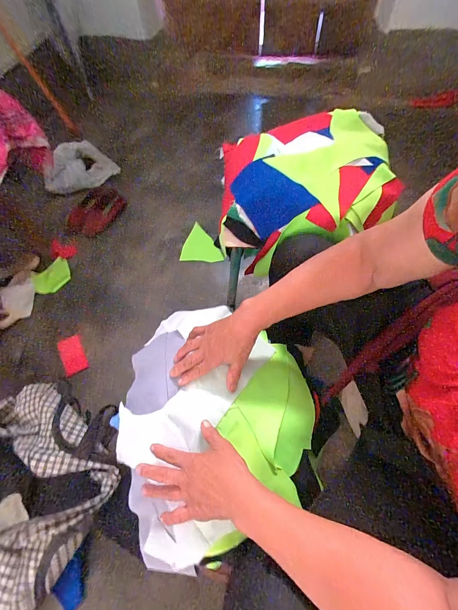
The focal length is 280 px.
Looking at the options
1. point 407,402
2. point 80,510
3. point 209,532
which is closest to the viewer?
point 407,402

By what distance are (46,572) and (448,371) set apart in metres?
0.801

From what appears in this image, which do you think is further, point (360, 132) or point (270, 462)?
point (360, 132)

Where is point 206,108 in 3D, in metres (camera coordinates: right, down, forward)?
(-0.044, -0.395, 0.557)

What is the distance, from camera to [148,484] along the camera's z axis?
396 mm

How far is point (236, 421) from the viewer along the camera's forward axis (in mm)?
442

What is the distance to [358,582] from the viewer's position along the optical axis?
9.88 inches

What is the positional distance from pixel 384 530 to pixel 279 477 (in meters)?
0.140

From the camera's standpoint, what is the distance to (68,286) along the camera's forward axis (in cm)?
105.6

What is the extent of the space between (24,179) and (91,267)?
13.77 inches

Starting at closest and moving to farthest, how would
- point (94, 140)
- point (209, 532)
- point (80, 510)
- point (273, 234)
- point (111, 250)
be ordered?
1. point (209, 532)
2. point (273, 234)
3. point (80, 510)
4. point (111, 250)
5. point (94, 140)

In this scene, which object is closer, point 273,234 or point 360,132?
point 273,234

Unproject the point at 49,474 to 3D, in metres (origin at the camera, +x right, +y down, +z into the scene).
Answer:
(-0.403, 0.381, 0.625)

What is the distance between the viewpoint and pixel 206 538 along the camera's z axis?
15.35 inches

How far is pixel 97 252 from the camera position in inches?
43.55

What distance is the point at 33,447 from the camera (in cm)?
65.1

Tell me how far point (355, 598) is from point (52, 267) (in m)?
1.193

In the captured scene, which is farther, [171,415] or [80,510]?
[80,510]

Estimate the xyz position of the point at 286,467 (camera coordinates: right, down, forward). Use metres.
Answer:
(0.088, 0.249, 0.426)

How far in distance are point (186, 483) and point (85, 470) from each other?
41.1cm

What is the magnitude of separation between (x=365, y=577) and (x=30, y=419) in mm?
779

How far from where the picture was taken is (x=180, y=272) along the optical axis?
1.189 metres

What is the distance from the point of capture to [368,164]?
1.788ft
